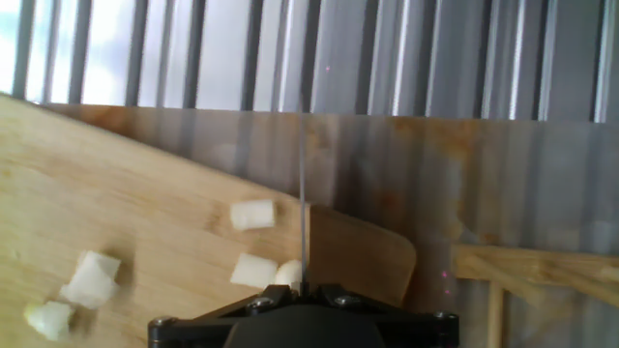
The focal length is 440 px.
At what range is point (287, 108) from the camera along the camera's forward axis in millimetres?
304

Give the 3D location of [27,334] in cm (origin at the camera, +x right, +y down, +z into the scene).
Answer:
(-18.5, 10.7, 28.3)

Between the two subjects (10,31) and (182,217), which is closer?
(182,217)

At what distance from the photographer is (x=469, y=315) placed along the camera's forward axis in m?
0.298

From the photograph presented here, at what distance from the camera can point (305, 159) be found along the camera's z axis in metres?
0.301

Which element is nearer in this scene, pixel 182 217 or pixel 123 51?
pixel 182 217

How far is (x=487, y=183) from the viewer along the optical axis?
11.80 inches

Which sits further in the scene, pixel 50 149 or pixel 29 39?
pixel 29 39

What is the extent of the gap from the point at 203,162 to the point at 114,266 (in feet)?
0.283

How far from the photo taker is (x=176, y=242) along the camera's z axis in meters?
0.283

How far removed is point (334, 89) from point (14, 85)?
0.223m

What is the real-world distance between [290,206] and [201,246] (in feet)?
0.208

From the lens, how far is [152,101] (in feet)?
1.001

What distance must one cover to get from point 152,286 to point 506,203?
24.2cm

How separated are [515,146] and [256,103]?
0.592 ft

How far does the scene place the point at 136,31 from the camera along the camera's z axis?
0.306 meters

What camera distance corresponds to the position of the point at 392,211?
0.300 metres

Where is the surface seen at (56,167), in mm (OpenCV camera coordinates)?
(-166, -1, 285)

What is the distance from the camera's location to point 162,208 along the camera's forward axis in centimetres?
28.4

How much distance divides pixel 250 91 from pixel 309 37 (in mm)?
55

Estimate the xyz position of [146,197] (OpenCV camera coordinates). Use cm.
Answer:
(-10.8, 1.8, 28.4)
